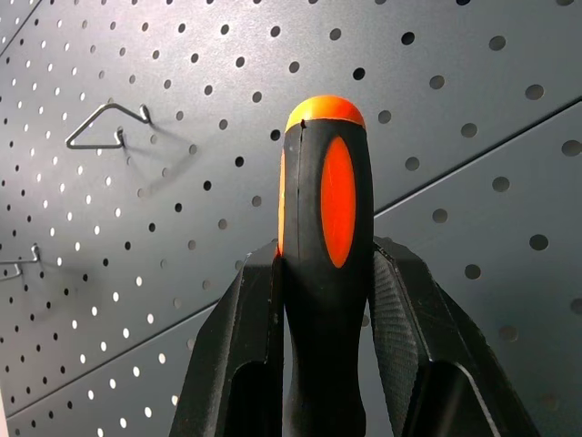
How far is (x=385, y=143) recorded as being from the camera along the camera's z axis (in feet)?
0.54

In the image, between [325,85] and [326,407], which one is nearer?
[326,407]

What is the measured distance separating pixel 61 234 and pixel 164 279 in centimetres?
11.6

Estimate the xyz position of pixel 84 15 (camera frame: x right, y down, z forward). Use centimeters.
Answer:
(-16.0, -15.9, 27.8)

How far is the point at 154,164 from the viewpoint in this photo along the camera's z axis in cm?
23.3

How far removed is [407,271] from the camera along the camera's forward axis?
0.07 metres

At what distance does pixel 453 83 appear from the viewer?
152mm

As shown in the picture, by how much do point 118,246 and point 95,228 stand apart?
1.15 inches

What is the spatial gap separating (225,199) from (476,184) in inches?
5.01

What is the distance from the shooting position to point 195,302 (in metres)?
0.21

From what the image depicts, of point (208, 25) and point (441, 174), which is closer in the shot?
point (441, 174)

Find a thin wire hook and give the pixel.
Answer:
(104,125)

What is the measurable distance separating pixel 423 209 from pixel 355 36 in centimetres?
9.0

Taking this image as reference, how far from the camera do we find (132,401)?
0.23 metres

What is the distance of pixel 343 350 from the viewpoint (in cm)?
8.4

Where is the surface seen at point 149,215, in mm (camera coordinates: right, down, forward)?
(-91, -2, 232)

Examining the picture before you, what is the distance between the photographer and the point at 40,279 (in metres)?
0.29

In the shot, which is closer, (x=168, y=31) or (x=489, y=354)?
(x=489, y=354)
